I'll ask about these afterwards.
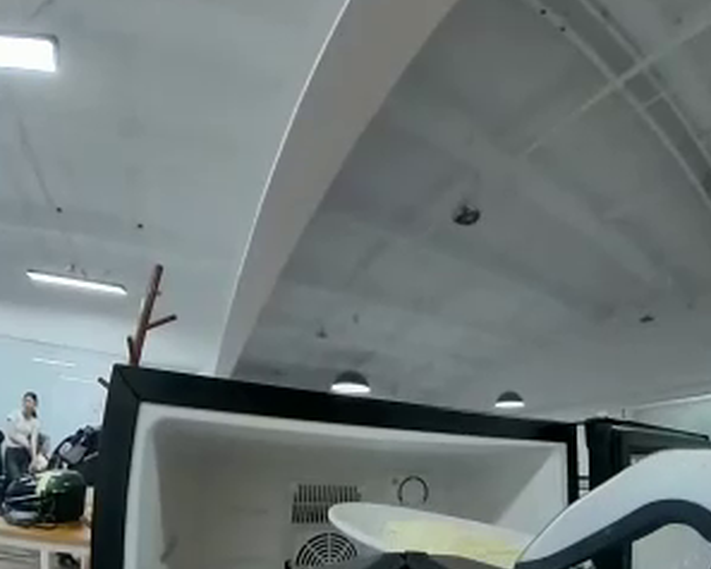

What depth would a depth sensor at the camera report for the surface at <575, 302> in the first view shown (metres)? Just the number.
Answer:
4.4
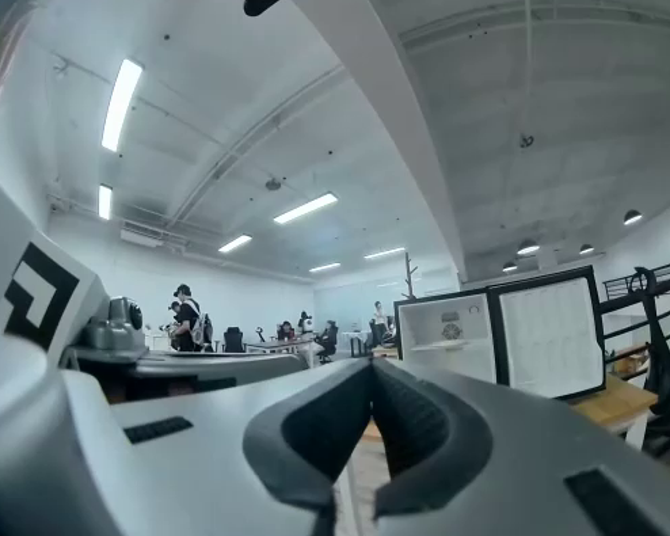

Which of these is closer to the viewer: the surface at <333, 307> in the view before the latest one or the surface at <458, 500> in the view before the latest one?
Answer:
surface at <458, 500> in the view before the latest one
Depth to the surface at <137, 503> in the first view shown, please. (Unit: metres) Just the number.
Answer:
0.2
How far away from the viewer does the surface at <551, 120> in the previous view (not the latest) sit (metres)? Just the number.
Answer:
2.4
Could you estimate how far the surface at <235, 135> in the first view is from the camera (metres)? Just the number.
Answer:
2.9
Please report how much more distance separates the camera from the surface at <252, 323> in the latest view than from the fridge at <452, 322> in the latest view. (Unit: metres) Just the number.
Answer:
4.8
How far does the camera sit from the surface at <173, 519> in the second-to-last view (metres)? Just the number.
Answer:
0.3
